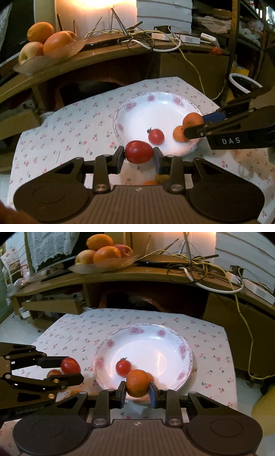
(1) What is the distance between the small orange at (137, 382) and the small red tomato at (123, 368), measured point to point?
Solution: 90 millimeters
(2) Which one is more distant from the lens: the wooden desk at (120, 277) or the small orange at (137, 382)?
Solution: The wooden desk
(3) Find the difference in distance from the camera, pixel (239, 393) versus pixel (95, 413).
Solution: 380 millimeters
